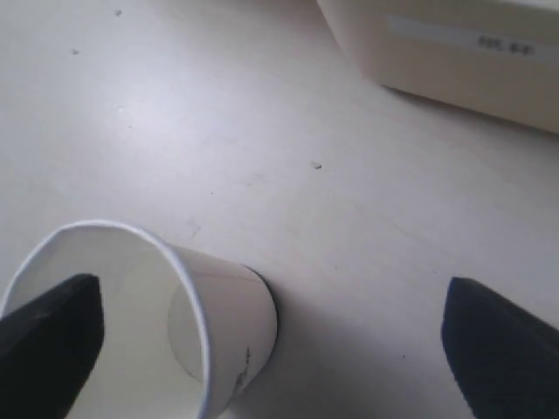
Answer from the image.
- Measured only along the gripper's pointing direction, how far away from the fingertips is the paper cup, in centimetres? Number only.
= 4.3
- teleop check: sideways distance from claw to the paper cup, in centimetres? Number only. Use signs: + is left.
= 5.2
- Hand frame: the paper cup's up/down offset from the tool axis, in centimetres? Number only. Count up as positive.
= -6.3
